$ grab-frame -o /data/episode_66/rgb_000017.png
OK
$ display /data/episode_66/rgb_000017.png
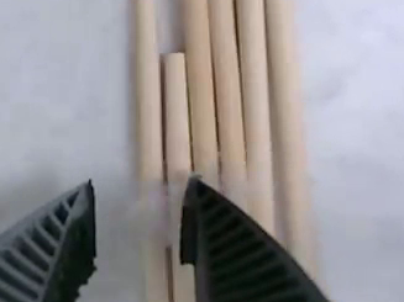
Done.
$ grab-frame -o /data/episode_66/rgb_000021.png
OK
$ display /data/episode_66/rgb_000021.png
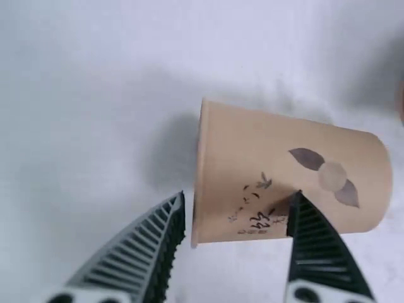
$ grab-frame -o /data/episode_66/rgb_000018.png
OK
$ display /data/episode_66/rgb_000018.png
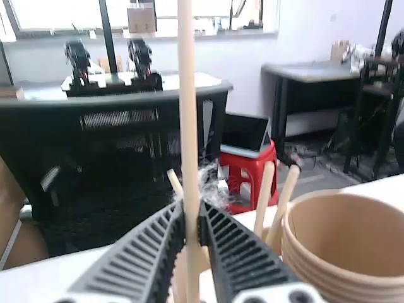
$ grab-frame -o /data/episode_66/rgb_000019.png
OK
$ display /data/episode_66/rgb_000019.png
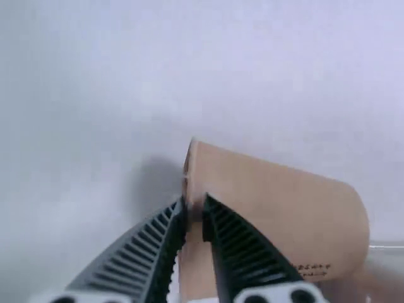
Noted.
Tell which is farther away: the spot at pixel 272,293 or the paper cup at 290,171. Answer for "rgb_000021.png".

spot at pixel 272,293

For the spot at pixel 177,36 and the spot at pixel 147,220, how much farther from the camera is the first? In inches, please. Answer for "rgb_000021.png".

1.8

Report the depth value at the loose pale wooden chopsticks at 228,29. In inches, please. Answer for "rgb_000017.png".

5.4

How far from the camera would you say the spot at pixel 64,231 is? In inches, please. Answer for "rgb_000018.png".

25.6

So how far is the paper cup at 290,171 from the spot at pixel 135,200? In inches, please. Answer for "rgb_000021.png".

4.0

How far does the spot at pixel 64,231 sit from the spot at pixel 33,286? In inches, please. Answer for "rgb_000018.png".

11.6

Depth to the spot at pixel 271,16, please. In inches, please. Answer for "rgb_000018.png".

80.4

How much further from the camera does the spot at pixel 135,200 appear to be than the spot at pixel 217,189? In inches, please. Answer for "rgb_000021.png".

2.4

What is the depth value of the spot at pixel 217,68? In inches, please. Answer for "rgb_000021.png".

6.1

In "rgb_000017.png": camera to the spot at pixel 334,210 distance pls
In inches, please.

6.1

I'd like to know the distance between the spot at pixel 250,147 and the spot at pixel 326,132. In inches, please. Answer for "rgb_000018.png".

58.1

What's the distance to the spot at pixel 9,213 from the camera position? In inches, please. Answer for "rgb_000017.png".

5.8

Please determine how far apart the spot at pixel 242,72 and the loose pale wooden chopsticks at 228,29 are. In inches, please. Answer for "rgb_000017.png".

0.5

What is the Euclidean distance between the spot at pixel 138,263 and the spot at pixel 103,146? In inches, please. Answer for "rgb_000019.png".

3.9

